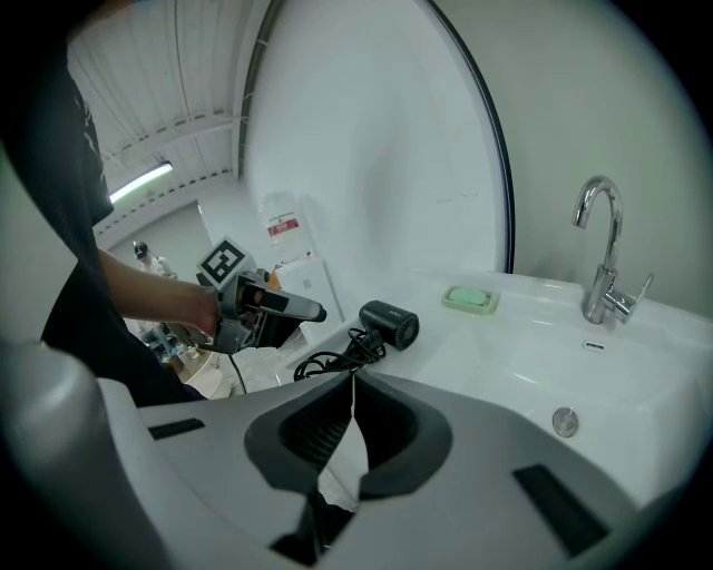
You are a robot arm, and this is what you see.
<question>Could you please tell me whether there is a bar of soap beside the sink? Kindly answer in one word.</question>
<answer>Yes</answer>
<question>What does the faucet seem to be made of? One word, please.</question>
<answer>Metal</answer>
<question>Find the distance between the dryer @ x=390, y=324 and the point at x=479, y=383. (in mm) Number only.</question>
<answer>183</answer>
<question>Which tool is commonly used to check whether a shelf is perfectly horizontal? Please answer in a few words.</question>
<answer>A spirit level</answer>
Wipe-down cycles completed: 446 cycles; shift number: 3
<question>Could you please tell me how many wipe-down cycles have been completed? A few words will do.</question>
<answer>446 cycles</answer>
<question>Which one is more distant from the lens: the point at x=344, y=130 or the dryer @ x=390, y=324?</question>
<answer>point at x=344, y=130</answer>
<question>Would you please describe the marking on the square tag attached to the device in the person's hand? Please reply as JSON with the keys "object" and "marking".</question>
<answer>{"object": "square tag", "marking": "black and white blocky code pattern"}</answer>
